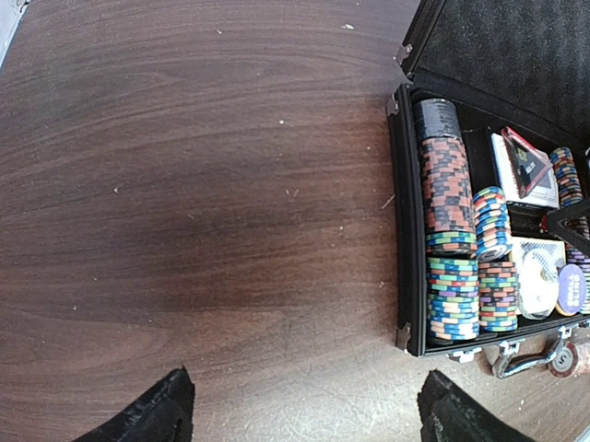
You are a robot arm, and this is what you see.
Query: How far is the case at pixel x=410, y=230 from where the picture was taken (millimetres)? Just the number.
Result: 202
Query: Is the point at x=472, y=315 nearer the camera than the point at x=547, y=385, or is it the reverse?
Result: point at x=472, y=315
Query: Find the distance between the case at pixel x=410, y=230 and the point at x=397, y=105. In millimetres, please. Just the number.
Result: 102
Query: Work out how far the point at x=307, y=203 is from the camera's viewpoint. In millimetres, please. Just the number.
Result: 215
Query: Order the point at x=150, y=263 and the point at x=556, y=334 by distance to the camera: which is closest?
Result: point at x=150, y=263
Query: Quick check: how far is the point at x=547, y=385 from the point at x=150, y=263 (millimetres)? Just the number.
Result: 394
